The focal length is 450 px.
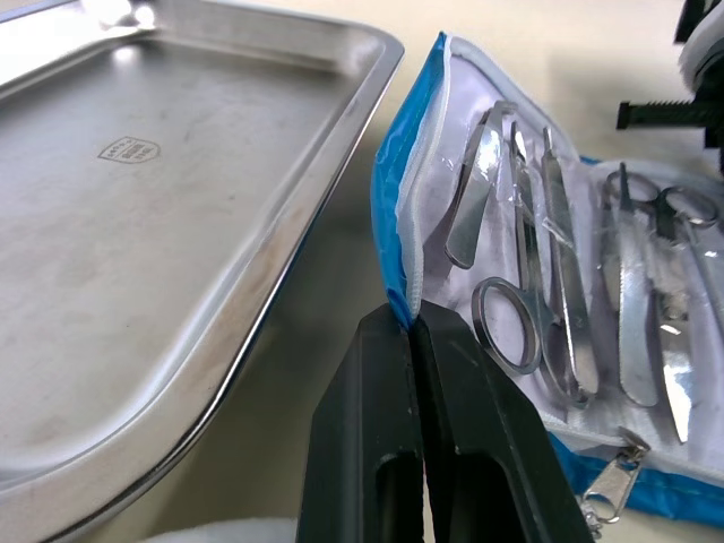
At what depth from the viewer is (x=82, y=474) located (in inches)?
3.14

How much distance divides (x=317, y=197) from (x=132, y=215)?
0.079m

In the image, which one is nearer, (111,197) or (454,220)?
(454,220)

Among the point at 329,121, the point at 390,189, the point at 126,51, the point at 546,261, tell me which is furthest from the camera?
the point at 126,51

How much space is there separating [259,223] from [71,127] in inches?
5.09

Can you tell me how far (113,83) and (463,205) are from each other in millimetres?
243

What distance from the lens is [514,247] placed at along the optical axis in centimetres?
12.4

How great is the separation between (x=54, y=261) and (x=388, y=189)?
122 millimetres

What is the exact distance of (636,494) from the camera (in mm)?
101

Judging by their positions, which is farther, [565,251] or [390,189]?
[565,251]

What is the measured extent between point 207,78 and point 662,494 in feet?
0.940

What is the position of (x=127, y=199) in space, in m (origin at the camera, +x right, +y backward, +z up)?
(-0.095, -0.178, 0.028)

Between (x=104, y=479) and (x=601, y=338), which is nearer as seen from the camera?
(x=104, y=479)

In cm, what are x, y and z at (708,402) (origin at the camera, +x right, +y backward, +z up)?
(8.8, -11.3, -3.4)

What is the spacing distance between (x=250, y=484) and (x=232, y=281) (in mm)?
64

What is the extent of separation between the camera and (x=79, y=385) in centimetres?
11.6

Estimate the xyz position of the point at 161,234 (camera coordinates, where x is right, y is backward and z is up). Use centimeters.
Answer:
(-7.4, -16.3, 1.3)

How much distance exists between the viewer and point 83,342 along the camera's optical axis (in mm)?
126

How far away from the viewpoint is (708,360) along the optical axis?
4.77 inches

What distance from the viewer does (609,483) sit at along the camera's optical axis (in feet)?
0.318

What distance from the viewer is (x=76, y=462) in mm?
83

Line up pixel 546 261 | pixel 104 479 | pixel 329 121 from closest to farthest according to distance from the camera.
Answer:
pixel 104 479 < pixel 546 261 < pixel 329 121

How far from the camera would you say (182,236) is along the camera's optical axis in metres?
0.162
